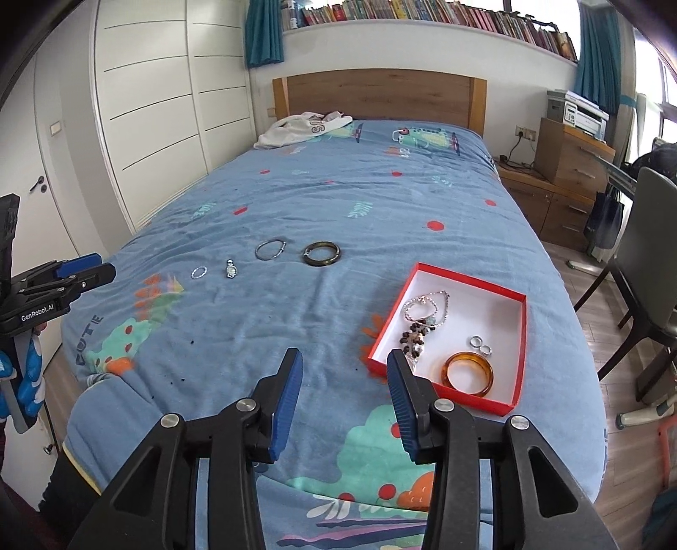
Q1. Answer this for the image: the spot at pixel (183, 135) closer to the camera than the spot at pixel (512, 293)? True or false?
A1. False.

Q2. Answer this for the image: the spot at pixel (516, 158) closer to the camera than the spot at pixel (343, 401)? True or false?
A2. False.

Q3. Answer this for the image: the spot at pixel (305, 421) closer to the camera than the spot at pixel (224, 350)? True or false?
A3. True.

